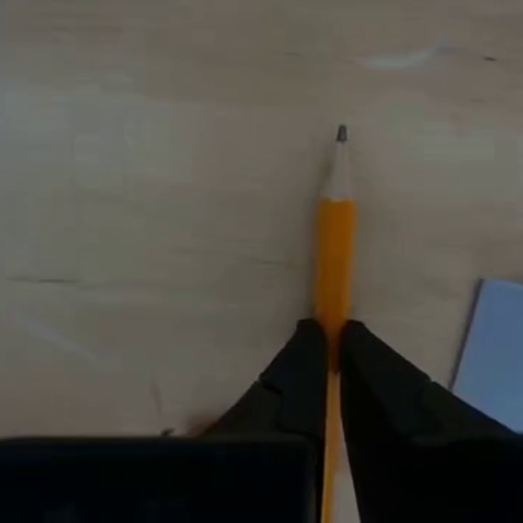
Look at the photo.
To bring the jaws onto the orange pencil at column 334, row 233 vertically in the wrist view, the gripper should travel 3 cm up.
